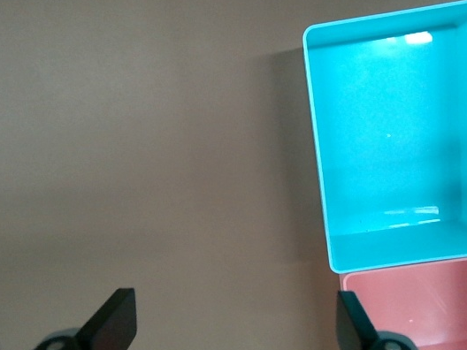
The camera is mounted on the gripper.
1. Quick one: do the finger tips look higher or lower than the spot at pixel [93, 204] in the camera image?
The finger tips are lower in the camera image.
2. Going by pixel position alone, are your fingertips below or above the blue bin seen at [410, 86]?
The fingertips appear below the blue bin seen at [410, 86] in the picture.
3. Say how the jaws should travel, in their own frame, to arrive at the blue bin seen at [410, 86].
23.2 cm to the right, 14.8 cm up and 35.3 cm forward to get there.
